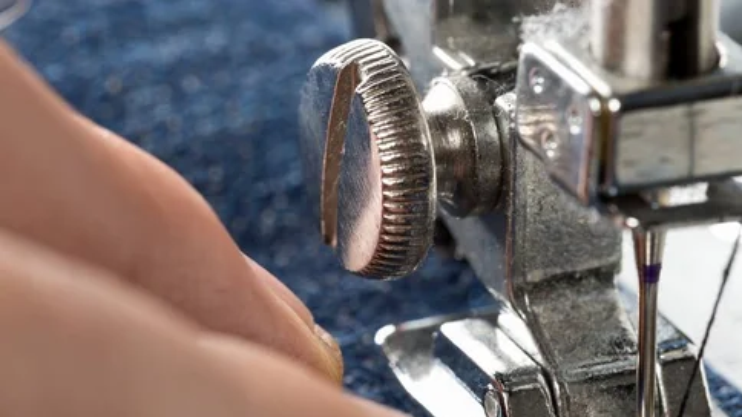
viewer distance to the sewing machine needle - 135 millimetres
closest between the surface at (x=580, y=284) and the surface at (x=177, y=353) - the surface at (x=177, y=353)
the surface at (x=365, y=203)-to-surface at (x=445, y=290) depth gap - 37 millimetres
the large knurled metal knob depth - 141 millimetres
